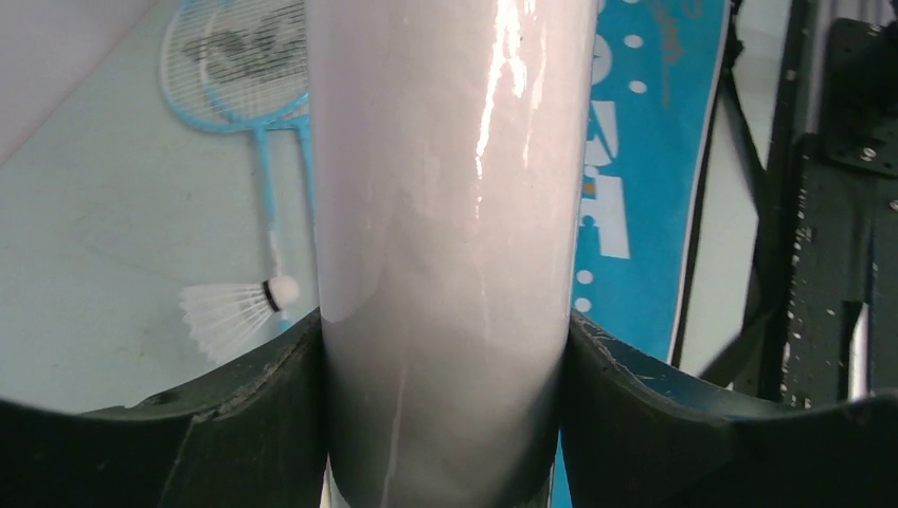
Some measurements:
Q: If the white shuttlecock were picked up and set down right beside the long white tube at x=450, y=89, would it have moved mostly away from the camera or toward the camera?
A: toward the camera
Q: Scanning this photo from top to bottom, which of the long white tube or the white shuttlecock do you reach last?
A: the white shuttlecock
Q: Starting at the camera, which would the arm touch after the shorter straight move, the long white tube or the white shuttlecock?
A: the long white tube
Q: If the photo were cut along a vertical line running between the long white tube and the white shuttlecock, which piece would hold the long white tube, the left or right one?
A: right
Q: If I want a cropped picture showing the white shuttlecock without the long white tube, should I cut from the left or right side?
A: right
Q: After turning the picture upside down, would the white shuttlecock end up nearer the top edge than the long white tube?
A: yes
